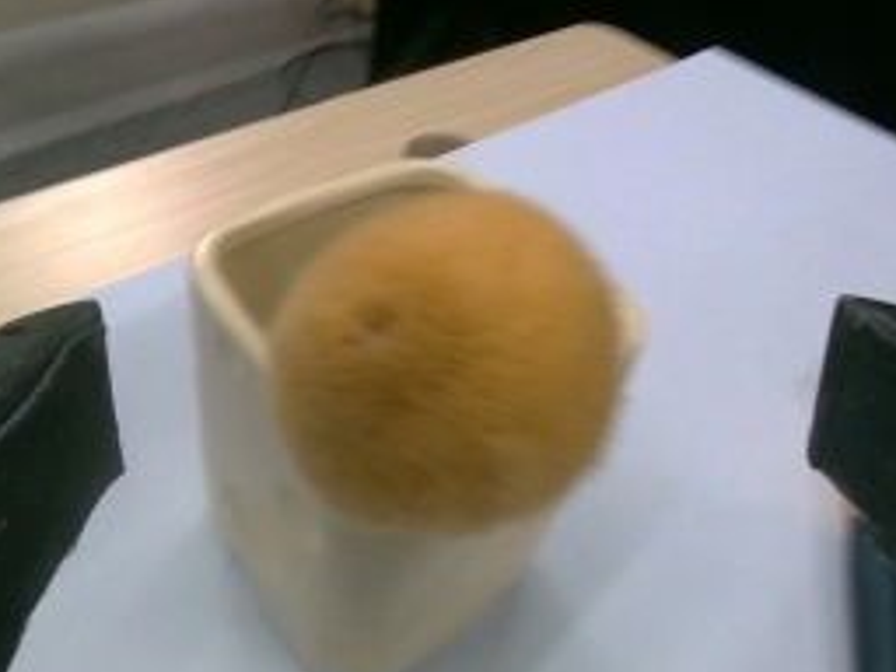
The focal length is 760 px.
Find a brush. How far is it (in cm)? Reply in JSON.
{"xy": [442, 337], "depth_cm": 7.5}
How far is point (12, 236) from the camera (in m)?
0.347
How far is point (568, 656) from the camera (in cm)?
22.0
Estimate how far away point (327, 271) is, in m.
0.086
